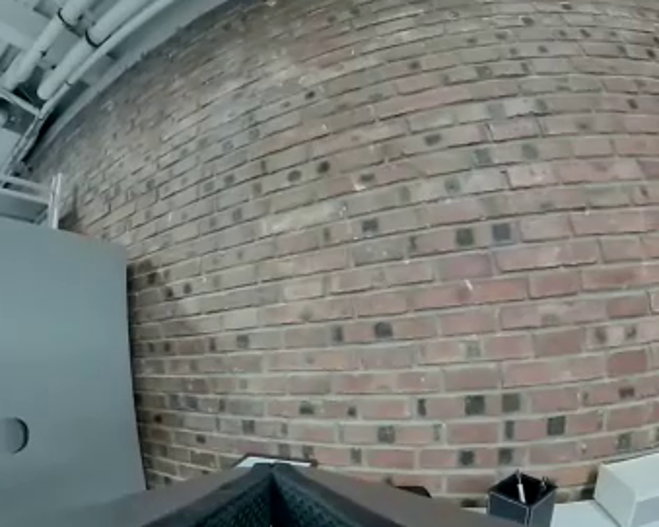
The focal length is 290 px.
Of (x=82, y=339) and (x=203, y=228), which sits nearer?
(x=82, y=339)

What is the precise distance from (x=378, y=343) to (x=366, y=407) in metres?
0.149

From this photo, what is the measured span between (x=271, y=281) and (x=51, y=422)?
0.682 metres

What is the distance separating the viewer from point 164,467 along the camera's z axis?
0.725 meters

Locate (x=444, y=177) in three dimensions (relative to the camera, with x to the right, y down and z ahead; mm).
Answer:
(261, -197, 673)

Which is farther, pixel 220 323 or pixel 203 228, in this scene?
pixel 203 228

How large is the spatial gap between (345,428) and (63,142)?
2063 millimetres

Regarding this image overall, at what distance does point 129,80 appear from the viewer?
3.768 feet

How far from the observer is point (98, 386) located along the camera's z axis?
61.4 centimetres

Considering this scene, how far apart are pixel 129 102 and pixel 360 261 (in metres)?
1.283

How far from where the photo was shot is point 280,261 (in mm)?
740

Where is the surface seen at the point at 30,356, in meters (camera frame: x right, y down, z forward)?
(-0.701, 0.192, 0.451)

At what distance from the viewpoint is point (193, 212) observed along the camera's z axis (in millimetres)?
857

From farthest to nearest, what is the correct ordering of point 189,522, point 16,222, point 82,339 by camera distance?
point 82,339 → point 16,222 → point 189,522

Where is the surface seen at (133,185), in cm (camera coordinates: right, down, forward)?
(-73.1, -32.9, 97.7)

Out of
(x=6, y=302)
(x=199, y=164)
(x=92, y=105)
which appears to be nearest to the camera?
(x=6, y=302)

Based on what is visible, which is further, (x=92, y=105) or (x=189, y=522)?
(x=92, y=105)

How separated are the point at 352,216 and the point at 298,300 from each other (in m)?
0.238

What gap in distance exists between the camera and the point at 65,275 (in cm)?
59.8

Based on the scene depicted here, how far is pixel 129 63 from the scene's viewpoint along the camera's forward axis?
3.910 ft

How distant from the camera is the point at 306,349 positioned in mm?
680

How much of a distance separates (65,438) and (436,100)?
4.170 feet

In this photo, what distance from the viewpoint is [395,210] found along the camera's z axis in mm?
687
